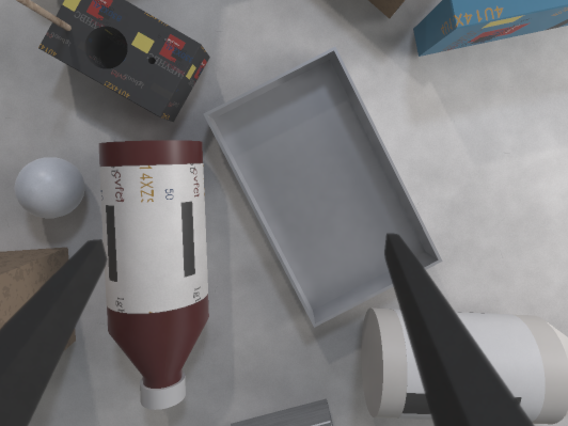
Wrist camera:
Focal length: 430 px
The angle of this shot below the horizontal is 83°.
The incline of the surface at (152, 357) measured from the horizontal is 30°.
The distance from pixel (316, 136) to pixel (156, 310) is 6.4 in.
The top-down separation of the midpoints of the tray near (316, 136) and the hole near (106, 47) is 6.8 in.
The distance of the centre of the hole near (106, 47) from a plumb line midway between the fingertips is 5.6 in.
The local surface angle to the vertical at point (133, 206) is 85°.
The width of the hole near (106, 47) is 1.1 in.
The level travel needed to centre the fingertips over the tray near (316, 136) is 1.5 in.
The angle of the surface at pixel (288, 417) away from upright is 0°.
